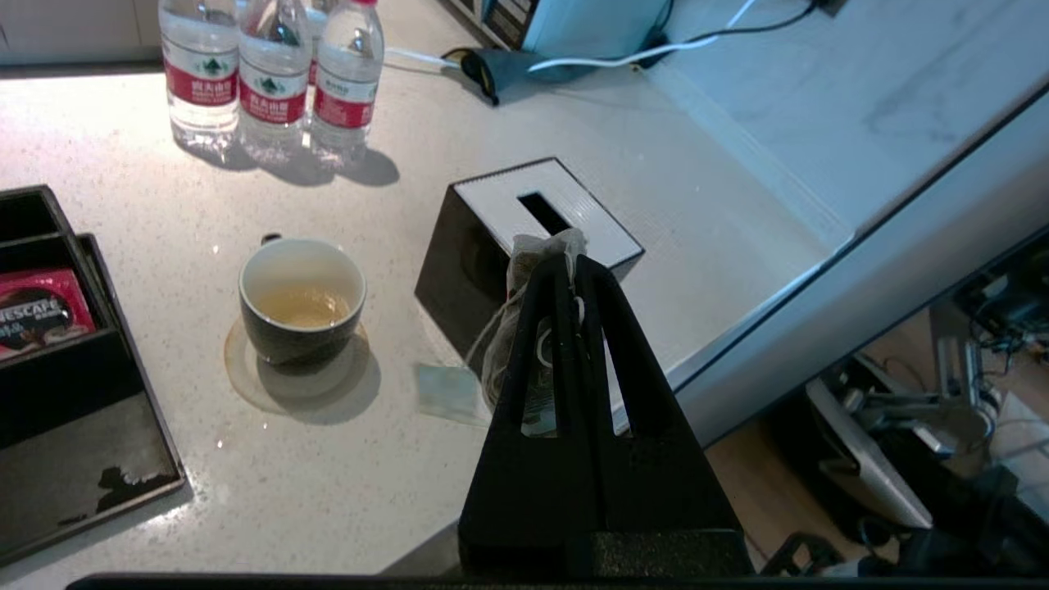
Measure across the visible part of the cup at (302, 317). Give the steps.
True size ≈ 10.1 cm
Opposite edges: (302, 239), (302, 365)
Size in the image = 365 - 239 = 126 px
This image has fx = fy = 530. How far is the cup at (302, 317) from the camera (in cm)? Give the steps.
Distance from the camera = focal length * true size / size in the image = 530 * 10.1 / 126 = 42.5 cm
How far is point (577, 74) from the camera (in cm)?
94.1
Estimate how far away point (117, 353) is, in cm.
38.2
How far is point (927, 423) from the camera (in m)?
1.550
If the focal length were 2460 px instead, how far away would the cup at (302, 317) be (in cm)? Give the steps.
Distance from the camera = focal length * true size / size in the image = 2460 * 10.1 / 126 = 197.2 cm
